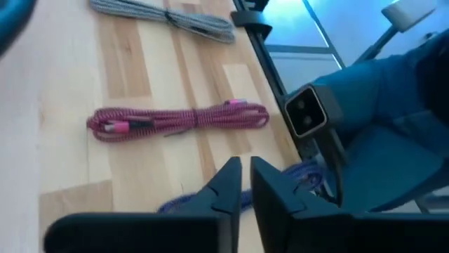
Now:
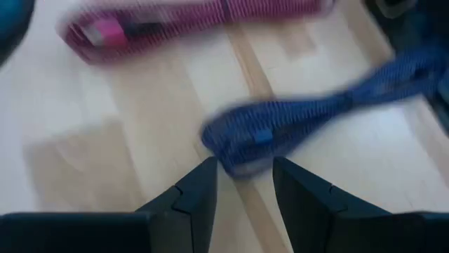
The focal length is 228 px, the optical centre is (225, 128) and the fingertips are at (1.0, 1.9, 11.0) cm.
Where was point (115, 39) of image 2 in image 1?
[122, 129]
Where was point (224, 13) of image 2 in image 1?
[194, 121]
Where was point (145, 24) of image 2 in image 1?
[142, 122]
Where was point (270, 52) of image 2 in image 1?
[221, 149]
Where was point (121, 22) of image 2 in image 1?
[128, 120]
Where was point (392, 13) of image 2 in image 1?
[300, 133]
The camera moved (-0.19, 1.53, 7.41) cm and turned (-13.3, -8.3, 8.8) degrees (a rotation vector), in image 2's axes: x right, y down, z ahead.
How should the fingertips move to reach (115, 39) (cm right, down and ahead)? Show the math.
Same point in image 1: (122, 129)
Lens distortion: small
With the camera's turn undone = (122, 129) rotated by (13.3, 8.3, -8.8) degrees = (155, 90)
Parallax in y = 90 - 39 = 51 px
Pixels from centre = 90 - 128 = -38 px
Depth = (focal length * move down - pixels from centre * move ahead) / parallax = (228 * 1.53 - (-38) * 7.41) / 51 = (348.84 - (-281.58)) / 51 = 630.42 / 51 = 12.4 cm
Right of the camera = (x - centre x) * depth / focal length = (115 - 225) * 12.4 / 228 = -6.0 cm
Down from the camera = (y - centre y) * depth / focal length = (39 - 128) * 12.4 / 228 = -4.8 cm
Offset = (right, down, depth) - fingertips = (-6.0, -4.8, 12.4) - (1.0, 1.9, 11.0) = (-7.0, -6.7, 1.4) cm
Between the fingers? no
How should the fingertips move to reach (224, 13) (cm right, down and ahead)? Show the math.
Same point in image 1: (194, 121)
Lens distortion: small
With the camera's turn undone = (194, 121) rotated by (13.3, 8.3, -8.8) degrees = (222, 70)
Parallax in y = 70 - 13 = 57 px
Pixels from centre = 70 - 128 = -58 px
Depth = (focal length * move down - pixels from centre * move ahead) / parallax = (228 * 1.53 - (-58) * 7.41) / 57 = (348.84 - (-429.78)) / 57 = 778.62 / 57 = 13.7 cm
Right of the camera = (x - centre x) * depth / focal length = (224 - 225) * 13.7 / 228 = -0.1 cm
Down from the camera = (y - centre y) * depth / focal length = (13 - 128) * 13.7 / 228 = -6.9 cm
Offset = (right, down, depth) - fingertips = (-0.1, -6.9, 13.7) - (1.0, 1.9, 11.0) = (-1.1, -8.8, 2.7) cm
Between the fingers? no
